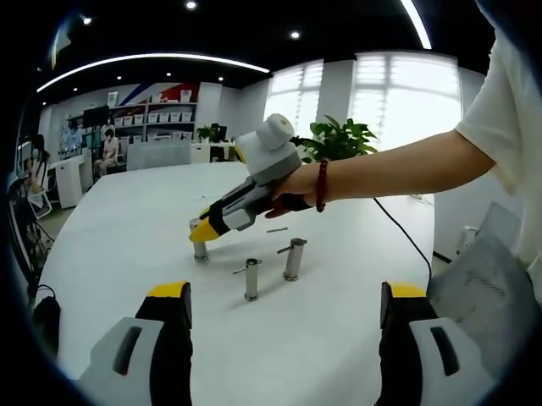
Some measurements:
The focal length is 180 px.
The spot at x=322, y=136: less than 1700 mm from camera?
Yes.

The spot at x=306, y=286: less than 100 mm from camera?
No.

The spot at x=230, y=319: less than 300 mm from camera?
Yes.

